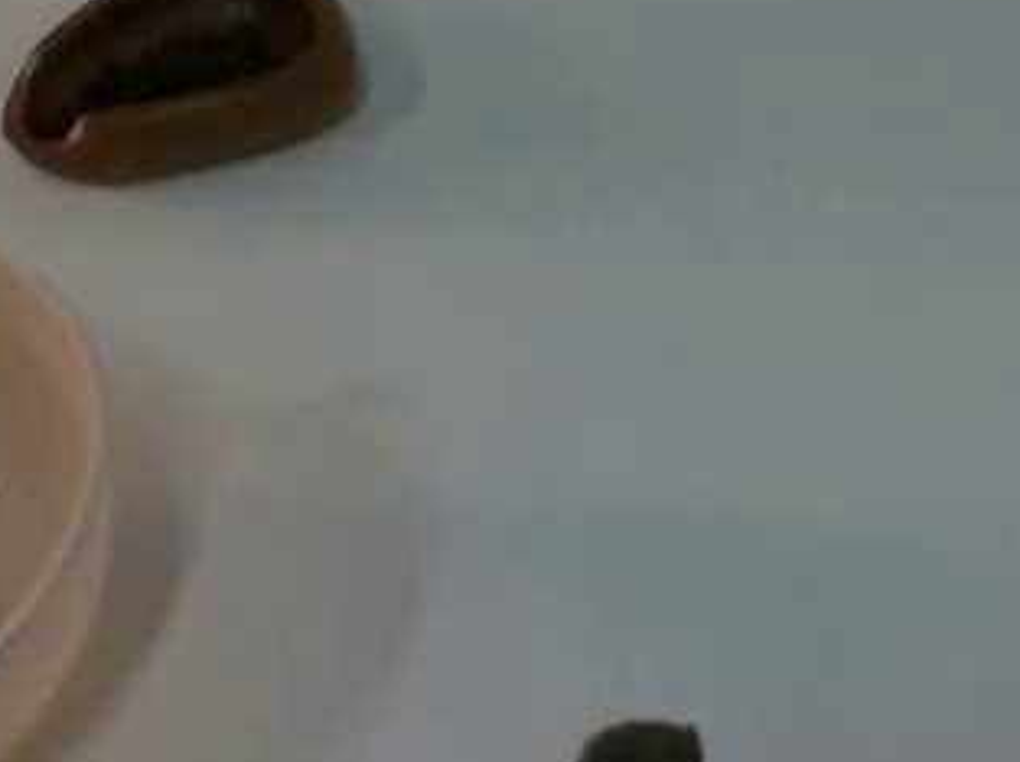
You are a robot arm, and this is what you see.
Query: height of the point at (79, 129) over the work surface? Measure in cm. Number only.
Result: 2.0
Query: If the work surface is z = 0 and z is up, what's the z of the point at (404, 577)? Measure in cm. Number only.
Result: 0.0
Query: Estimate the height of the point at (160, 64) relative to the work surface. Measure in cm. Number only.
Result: 2.3
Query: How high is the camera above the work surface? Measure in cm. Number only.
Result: 38.2
